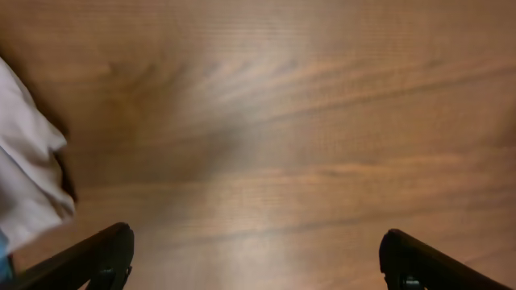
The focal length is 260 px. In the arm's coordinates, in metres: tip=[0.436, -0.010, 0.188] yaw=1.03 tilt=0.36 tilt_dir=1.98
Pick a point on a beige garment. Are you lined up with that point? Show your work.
Beige garment: pixel (36, 205)
Where the gripper would land: (219, 146)
Offset right in the picture ≈ -0.157 m
Offset up in the picture ≈ -0.040 m
Picture right, in the arm's axes = (cos(yaw), sin(yaw)) = (cos(1.03), sin(1.03)) = (0.515, 0.857)
Picture up, in the arm's axes = (-sin(yaw), cos(yaw)) = (-0.857, 0.515)
Move = offset right · picture right + offset up · picture up = -0.157 · (0.515, 0.857) + (-0.040) · (-0.857, 0.515) = (-0.047, -0.155) m
Target = tip + move = (0.436, -0.010) + (-0.047, -0.155) = (0.389, -0.165) m
Length of the move = √((-0.047)² + (-0.155)²) = 0.162 m
Lined up (within 0.02 m)? 0.162 ≥ 0.02, so no
